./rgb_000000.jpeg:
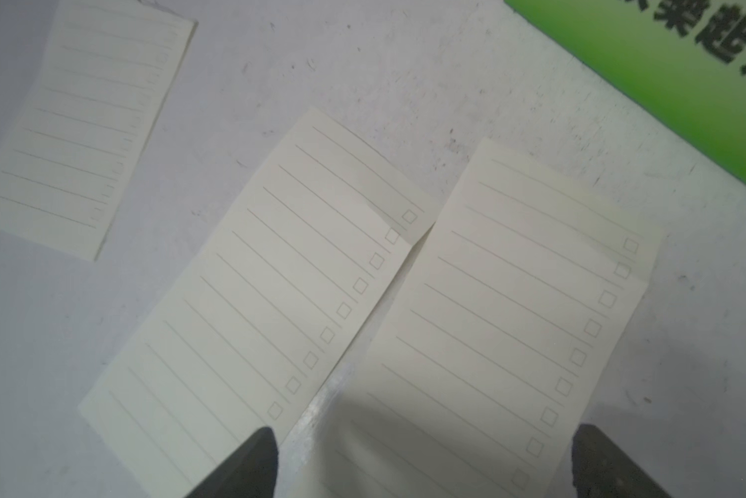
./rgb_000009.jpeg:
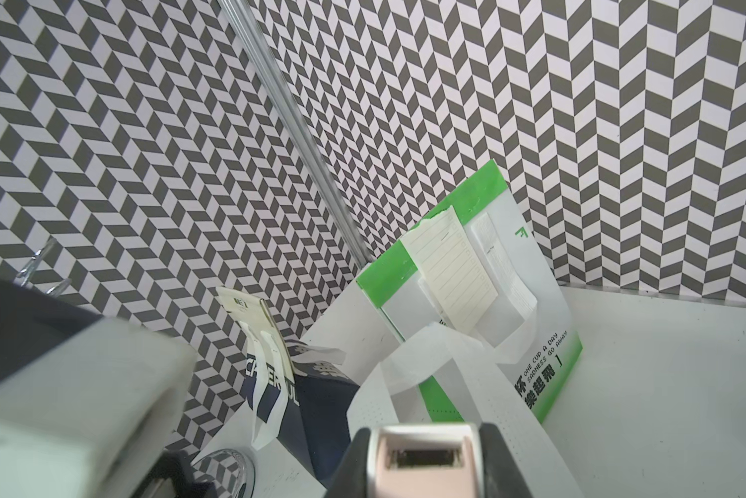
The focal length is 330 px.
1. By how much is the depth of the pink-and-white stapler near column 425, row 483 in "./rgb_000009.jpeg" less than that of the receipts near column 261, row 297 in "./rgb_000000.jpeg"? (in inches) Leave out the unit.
2.4
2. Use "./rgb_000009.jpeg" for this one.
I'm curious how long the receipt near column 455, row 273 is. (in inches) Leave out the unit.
4.5
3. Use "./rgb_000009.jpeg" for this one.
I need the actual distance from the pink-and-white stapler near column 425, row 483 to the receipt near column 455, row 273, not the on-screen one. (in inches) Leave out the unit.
11.1
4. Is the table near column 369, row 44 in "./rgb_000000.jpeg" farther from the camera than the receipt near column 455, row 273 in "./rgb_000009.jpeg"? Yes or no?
No.
